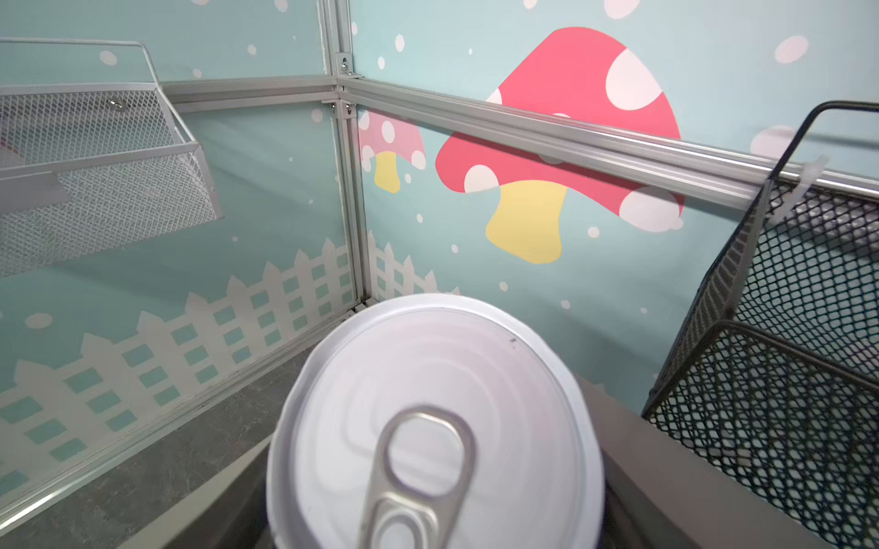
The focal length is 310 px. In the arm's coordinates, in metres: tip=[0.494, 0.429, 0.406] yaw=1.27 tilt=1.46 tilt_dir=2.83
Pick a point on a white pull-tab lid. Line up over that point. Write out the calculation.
White pull-tab lid: pixel (437, 351)
Spot straight below the gripper: (428, 437)
Offset right in the image ~ 0.000 m
Offset up in the image ~ 0.009 m
Image right, in the arm's axes = (cos(yaw), sin(yaw)) = (cos(1.27), sin(1.27)) = (0.296, 0.955)
Image up, in the arm's axes = (-sin(yaw), cos(yaw)) = (-0.955, 0.296)
Move = offset right * image right + offset up * image up = 0.000 * (0.296, 0.955) + 0.009 * (-0.955, 0.296) = (-0.009, 0.003) m
Target = tip + move = (0.494, 0.429) + (-0.009, 0.003) = (0.485, 0.432) m
Length of the move = sqrt((-0.009)**2 + 0.003**2) = 0.009 m
Lined up to begin with (within 0.02 m)? 0.009 < 0.02, so yes
